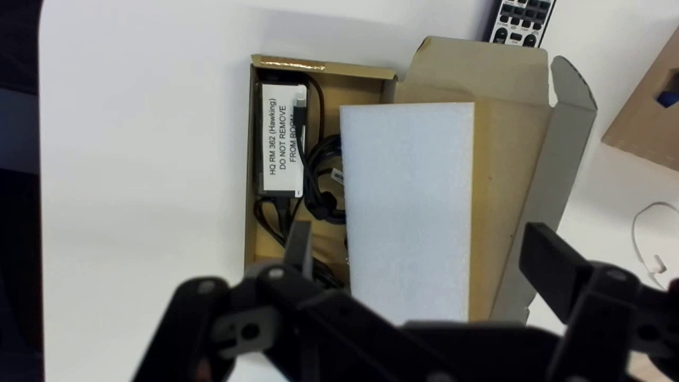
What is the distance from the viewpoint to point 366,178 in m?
0.370

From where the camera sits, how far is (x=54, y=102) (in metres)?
0.377

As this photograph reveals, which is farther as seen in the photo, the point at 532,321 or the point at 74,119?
the point at 532,321

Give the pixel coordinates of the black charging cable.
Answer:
(314,199)

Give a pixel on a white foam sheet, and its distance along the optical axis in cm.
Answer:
(408,207), 36.1 cm

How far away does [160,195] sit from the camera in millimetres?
419

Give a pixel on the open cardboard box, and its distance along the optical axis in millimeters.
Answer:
[365, 87], 387 millimeters

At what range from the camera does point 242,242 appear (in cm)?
44.4

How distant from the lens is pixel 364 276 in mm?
400

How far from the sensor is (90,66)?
1.205 feet

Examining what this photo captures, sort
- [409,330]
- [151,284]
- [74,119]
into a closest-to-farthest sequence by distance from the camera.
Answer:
1. [409,330]
2. [74,119]
3. [151,284]

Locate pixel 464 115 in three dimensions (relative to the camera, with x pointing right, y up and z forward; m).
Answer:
(0.101, 0.064, 0.322)

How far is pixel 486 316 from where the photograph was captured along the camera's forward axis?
36.3 centimetres

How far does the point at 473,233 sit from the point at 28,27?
1228 millimetres

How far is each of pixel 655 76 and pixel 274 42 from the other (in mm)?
384

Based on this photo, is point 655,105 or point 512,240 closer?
point 512,240

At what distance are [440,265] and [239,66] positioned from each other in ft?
0.881

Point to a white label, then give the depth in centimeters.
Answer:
[281,137], 38.3 centimeters

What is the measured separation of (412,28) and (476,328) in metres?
0.336

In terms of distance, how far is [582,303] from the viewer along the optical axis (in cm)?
9.6

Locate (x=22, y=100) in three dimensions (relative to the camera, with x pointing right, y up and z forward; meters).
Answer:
(-0.394, 0.114, 0.480)
